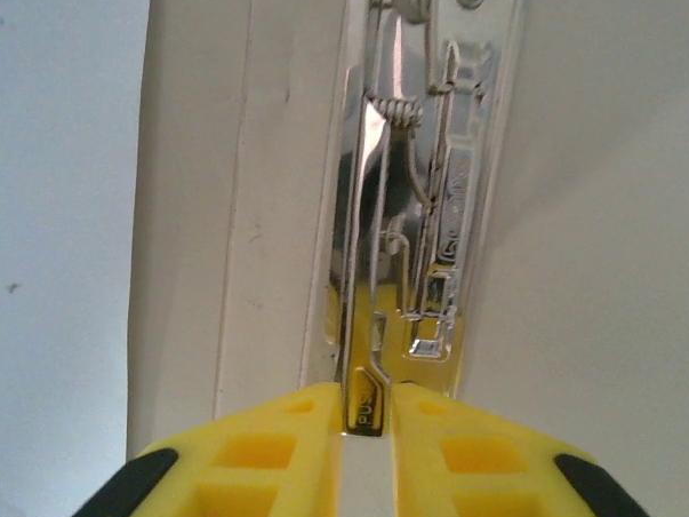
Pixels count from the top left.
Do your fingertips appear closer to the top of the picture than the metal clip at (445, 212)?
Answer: no
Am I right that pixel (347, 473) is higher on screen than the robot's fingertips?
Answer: no
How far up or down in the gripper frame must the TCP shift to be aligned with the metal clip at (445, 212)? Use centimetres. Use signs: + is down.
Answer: -3.7
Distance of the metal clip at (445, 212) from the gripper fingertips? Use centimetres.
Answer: 4.4
